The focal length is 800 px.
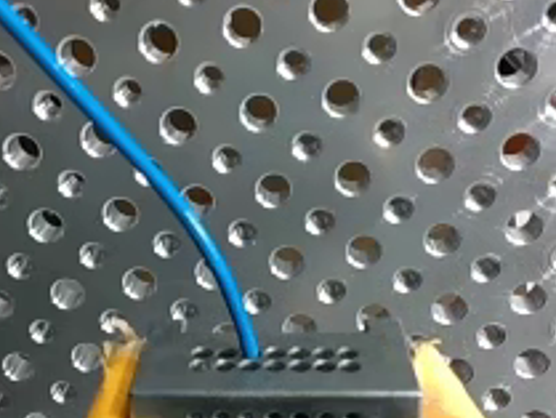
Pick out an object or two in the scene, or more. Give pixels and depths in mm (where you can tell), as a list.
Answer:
- blue cable (134, 158)
- grey connector block (275, 392): 117 mm

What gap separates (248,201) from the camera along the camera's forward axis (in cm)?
20.3

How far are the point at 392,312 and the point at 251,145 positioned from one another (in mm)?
59

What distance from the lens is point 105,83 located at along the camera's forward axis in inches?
7.61

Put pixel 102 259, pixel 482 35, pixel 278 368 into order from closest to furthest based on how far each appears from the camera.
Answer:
pixel 278 368 < pixel 482 35 < pixel 102 259

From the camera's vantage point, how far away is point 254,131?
196 millimetres

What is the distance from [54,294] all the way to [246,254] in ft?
0.177

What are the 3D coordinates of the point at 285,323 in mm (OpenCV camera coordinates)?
(2, 31, 215)

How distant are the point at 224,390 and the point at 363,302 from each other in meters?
0.099

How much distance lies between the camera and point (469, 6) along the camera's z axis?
0.607ft

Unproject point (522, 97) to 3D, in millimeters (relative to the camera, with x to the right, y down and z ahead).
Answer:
(57, -26, 192)

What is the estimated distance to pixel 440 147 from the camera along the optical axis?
0.196 meters

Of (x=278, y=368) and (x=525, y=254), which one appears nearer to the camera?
(x=278, y=368)

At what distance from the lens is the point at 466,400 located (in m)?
0.127

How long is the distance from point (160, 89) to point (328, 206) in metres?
0.050

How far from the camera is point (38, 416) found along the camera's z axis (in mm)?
231

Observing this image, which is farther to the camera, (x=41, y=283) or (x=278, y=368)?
(x=41, y=283)

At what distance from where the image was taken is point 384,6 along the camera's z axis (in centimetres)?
18.6
